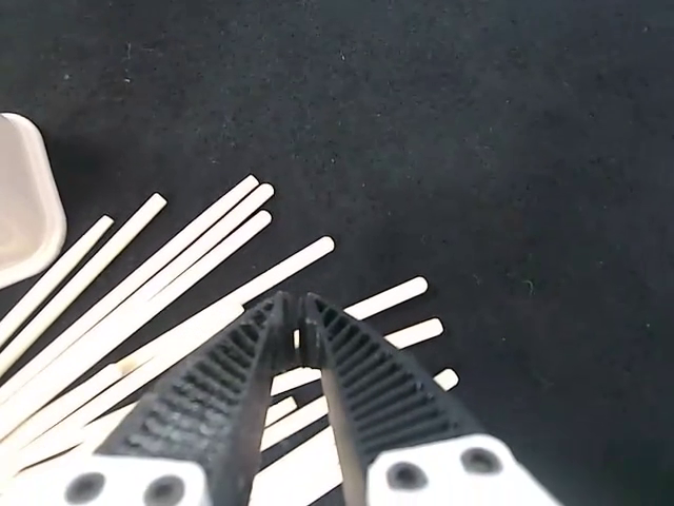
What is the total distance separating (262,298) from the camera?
176mm

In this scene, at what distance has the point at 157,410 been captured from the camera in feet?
0.295

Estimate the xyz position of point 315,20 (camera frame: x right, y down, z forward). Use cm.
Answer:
(-0.7, -9.3, 19.7)

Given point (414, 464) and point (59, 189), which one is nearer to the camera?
point (414, 464)

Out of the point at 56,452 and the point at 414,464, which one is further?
the point at 56,452

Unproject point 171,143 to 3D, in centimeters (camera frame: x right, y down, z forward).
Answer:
(-6.5, -4.2, 19.4)

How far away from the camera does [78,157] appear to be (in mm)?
198

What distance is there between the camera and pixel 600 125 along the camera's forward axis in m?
0.175

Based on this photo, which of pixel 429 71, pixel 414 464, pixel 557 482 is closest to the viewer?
pixel 414 464

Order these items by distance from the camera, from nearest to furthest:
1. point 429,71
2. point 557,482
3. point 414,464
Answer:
1. point 414,464
2. point 557,482
3. point 429,71

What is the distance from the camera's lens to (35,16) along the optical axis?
216mm

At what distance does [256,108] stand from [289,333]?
0.344ft

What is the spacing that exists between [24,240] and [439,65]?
0.583ft

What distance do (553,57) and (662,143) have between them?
50 mm

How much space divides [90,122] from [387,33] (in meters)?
0.128

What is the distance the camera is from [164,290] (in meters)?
0.180

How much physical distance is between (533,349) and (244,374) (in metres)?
0.105

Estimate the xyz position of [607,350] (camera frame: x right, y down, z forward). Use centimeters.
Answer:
(9.1, 3.4, 15.9)

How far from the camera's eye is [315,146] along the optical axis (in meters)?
0.186

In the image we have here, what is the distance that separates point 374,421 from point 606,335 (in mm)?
109

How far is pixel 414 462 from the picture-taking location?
77mm

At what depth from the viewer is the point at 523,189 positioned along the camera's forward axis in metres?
0.173
